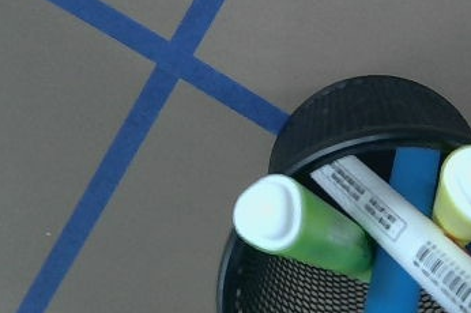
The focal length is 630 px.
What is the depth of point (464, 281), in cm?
13.5
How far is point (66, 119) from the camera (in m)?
0.243
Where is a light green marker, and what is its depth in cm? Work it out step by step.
Pixel: (279, 215)
Opposite edges: (297, 259), (315, 196)
Size in pixels = √((315 − 297)² + (259 − 196)²) = 66 px
Real size ≈ 1.4 cm
Depth = focal length × real size / size in pixels = 630 × 1.4 / 66 = 13.4 cm
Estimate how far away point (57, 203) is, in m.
0.251
